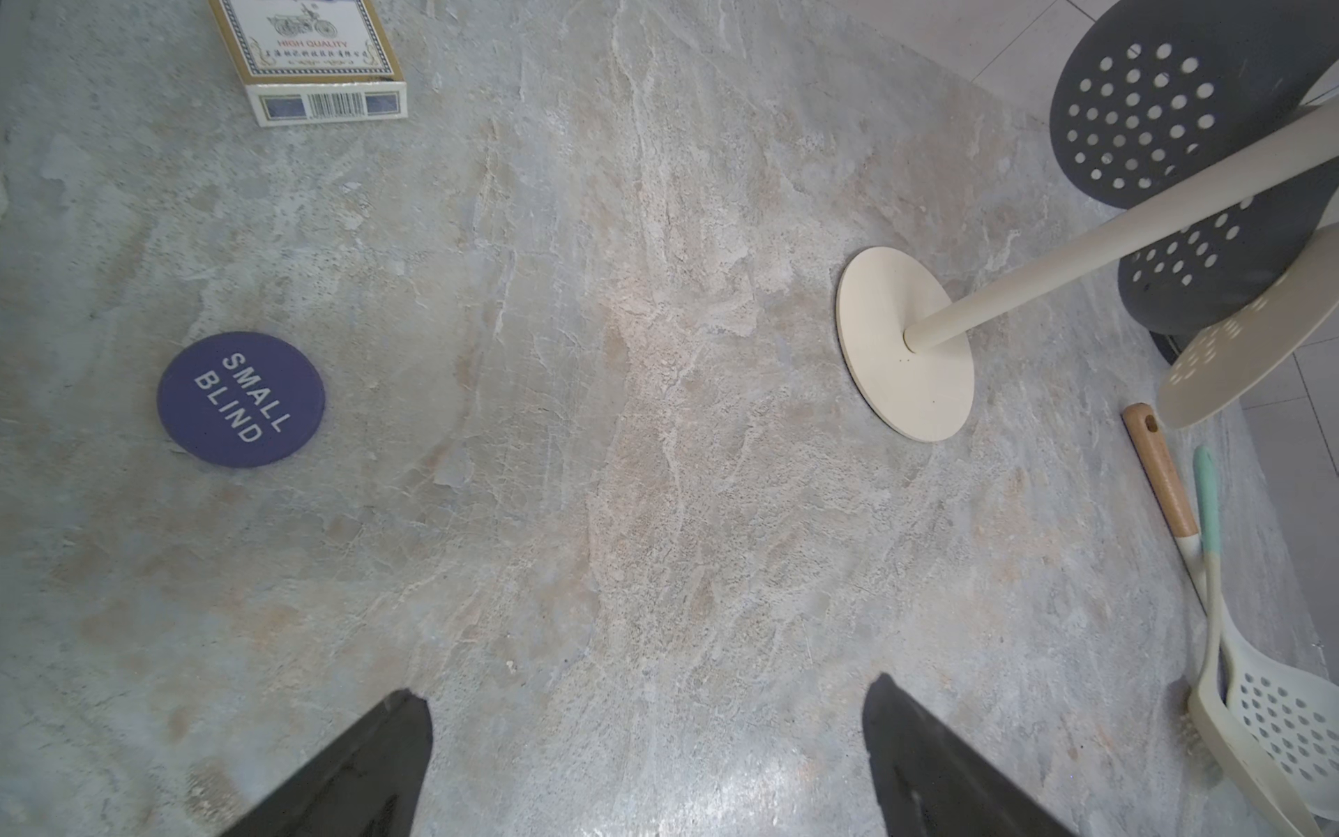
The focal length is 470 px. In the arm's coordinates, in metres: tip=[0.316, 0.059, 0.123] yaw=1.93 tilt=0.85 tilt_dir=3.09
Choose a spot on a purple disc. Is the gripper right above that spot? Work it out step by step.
Purple disc: pixel (239, 388)
Spot straight below the gripper: (539, 646)
Error right in the picture ≈ -0.113 m
Error up in the picture ≈ 0.087 m
Picture right, in the arm's axes = (cos(yaw), sin(yaw)) = (cos(1.93), sin(1.93)) = (-0.352, 0.936)
Picture up, in the arm's axes = (-sin(yaw), cos(yaw)) = (-0.936, -0.352)
Move = error right · picture right + error up · picture up = -0.113 · (-0.352, 0.936) + 0.087 · (-0.936, -0.352) = (-0.042, -0.136) m
Target = tip + move = (0.316, 0.059) + (-0.042, -0.136) = (0.274, -0.077) m
Length of the move = √((-0.042)² + (-0.136)²) = 0.142 m
Lined up (within 0.02 m)? 0.142 ≥ 0.02, so no
